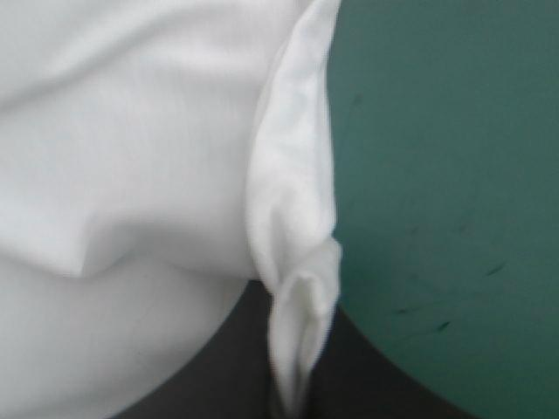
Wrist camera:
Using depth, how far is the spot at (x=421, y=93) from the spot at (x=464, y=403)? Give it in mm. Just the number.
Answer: 135
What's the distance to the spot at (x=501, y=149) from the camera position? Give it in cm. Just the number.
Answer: 18.7
